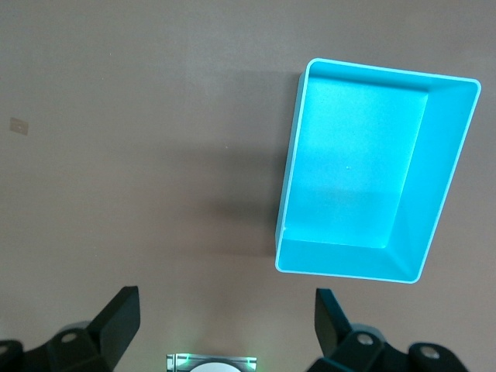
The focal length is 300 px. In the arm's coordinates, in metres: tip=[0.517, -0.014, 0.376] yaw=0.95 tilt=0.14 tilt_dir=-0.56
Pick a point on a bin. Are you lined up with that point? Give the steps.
Bin: pixel (340, 256)
Spot straight below the gripper: (239, 165)
Offset right in the image ≈ 0.179 m
Offset up in the image ≈ -0.161 m
Image right, in the arm's axes = (cos(yaw), sin(yaw)) = (cos(0.95), sin(0.95)) = (0.582, 0.813)
Image up, in the arm's axes = (-sin(yaw), cos(yaw)) = (-0.813, 0.582)
Move = offset right × image right + offset up × image up = 0.179 × (0.582, 0.813) + (-0.161) × (-0.813, 0.582) = (0.235, 0.052) m
Goal = tip + move = (0.517, -0.014) + (0.235, 0.052) = (0.752, 0.038) m
Distance to move = √(0.235² + 0.052²) = 0.241 m
Lined up (within 0.02 m)? 0.241 ≥ 0.02, so no
